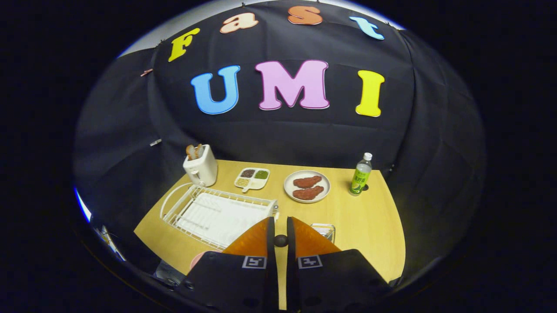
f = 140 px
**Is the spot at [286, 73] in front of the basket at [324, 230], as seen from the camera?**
no

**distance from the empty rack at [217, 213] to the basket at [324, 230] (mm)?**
395 millimeters

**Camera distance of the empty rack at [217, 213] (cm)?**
Looks like 48.3 centimeters.

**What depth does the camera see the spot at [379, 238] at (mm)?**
Looks like 324 millimeters.

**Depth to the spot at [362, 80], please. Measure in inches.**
Looks like 20.0 inches.

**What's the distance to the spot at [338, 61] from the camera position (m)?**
It's about 0.470 meters away.

